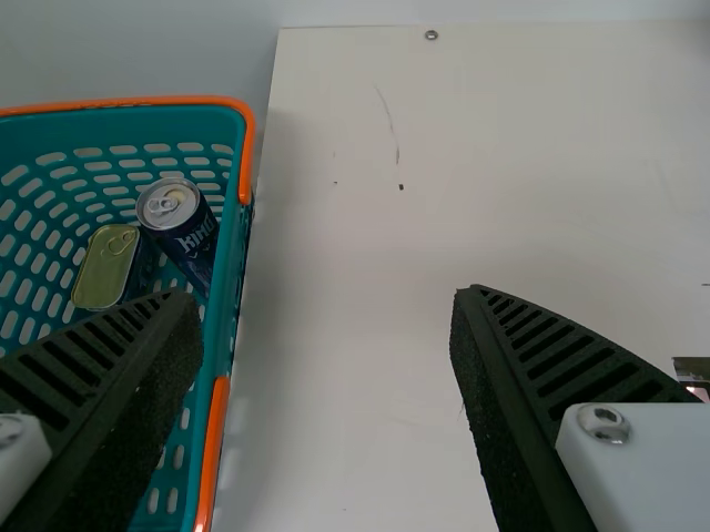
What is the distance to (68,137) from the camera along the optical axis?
406mm

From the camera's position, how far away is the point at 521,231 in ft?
1.176

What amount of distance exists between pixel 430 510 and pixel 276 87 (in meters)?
0.401

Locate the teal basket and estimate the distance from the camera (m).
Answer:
(226, 277), 0.273 m

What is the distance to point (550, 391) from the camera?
8.1cm

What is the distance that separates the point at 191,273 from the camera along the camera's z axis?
0.410 m

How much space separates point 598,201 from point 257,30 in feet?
1.316

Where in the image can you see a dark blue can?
[178, 228]

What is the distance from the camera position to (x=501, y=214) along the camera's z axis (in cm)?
36.6

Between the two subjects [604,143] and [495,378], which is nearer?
[495,378]

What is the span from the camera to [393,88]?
17.26 inches

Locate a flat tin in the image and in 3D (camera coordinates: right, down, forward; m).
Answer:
[107,268], at (-0.267, 0.010, 0.462)

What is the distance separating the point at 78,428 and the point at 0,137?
43.7cm

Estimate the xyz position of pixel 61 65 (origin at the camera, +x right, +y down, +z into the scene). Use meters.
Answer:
(-0.364, -0.240, 0.530)

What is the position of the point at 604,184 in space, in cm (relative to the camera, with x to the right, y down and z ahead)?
(21.8, -6.6, 37.6)

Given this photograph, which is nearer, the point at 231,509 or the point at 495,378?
the point at 495,378

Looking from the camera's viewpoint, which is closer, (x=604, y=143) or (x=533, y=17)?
(x=604, y=143)

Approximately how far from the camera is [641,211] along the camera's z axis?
1.191 ft

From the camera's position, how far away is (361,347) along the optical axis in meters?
0.319

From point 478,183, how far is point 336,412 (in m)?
0.228
